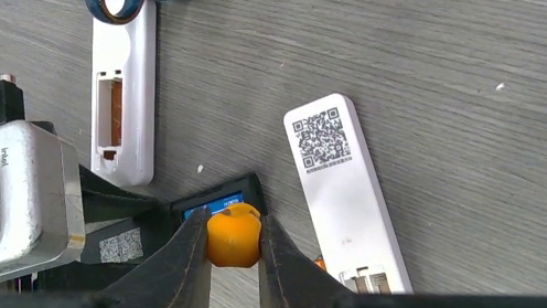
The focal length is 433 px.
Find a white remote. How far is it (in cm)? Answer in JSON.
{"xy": [341, 185], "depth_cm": 21.7}
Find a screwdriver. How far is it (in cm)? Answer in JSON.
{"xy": [233, 237], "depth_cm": 12.0}
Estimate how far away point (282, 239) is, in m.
0.112
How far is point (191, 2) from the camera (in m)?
0.283
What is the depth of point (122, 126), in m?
0.286
